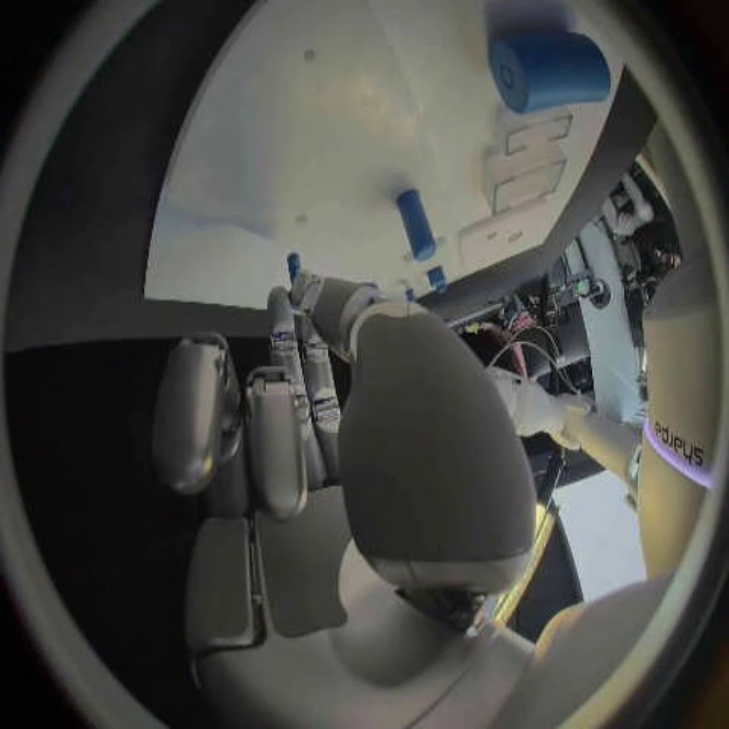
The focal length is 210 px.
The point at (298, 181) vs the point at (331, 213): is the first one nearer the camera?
Yes.
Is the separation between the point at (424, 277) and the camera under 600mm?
Yes.
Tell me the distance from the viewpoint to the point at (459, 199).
Approximately 147mm.
